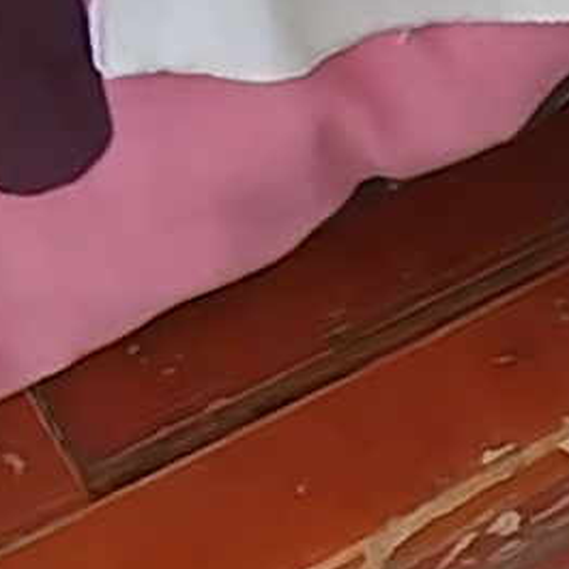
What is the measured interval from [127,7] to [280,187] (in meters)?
0.104

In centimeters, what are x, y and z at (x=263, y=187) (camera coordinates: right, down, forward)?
(-0.6, -2.8, 40.4)

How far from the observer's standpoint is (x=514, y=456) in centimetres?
43.4

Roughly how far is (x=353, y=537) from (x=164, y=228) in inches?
4.38

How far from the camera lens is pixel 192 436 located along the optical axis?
0.459 m

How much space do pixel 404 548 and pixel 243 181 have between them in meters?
0.126

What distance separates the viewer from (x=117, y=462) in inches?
17.77

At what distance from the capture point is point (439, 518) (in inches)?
16.74

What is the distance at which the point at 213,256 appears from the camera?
1.411 ft

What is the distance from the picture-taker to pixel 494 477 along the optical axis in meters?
0.432

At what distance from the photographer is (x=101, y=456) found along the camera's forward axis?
17.64 inches

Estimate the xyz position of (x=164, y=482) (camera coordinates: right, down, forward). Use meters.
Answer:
(-0.038, 0.062, 0.435)

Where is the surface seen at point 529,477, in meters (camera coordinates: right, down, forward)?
(0.079, 0.062, 0.439)

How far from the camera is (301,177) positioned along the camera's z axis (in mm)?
416

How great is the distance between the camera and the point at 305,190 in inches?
16.81
